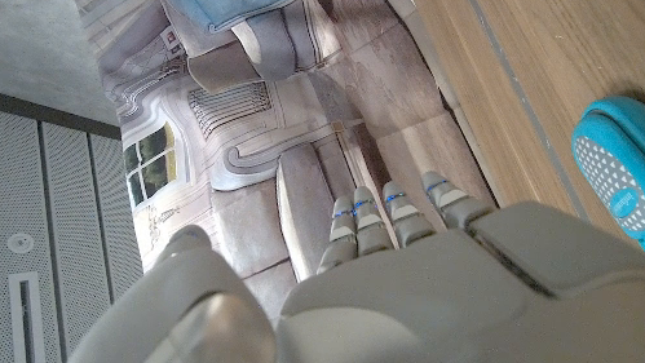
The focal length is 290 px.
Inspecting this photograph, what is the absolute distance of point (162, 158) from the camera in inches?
29.72

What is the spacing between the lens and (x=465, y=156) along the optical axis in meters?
0.554

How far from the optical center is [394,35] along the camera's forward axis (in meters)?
0.649

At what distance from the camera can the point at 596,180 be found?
7.19 inches

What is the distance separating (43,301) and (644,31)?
160.3 cm

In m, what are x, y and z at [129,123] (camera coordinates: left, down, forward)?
(0.559, -0.155, 0.839)

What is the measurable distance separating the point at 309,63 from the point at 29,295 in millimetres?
1271

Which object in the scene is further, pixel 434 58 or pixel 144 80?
pixel 144 80

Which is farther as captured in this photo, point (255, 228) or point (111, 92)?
point (111, 92)

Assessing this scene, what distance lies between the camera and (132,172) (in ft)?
2.587

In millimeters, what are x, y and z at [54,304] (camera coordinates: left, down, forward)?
(1025, 433, 1098)

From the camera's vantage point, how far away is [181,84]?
737mm

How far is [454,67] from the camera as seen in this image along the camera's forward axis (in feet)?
1.711

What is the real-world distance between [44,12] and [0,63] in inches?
12.56

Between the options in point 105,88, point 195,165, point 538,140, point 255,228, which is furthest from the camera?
point 105,88

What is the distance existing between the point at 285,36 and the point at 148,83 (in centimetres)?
39.5

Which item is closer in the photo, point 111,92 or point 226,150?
point 226,150

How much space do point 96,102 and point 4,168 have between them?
460 millimetres

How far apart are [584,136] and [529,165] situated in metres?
0.203

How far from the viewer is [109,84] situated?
0.851 metres

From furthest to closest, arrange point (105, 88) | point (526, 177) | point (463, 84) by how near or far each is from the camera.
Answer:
point (105, 88)
point (463, 84)
point (526, 177)

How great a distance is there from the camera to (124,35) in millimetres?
878

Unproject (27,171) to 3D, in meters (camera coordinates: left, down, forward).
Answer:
(1.226, -0.039, 1.201)
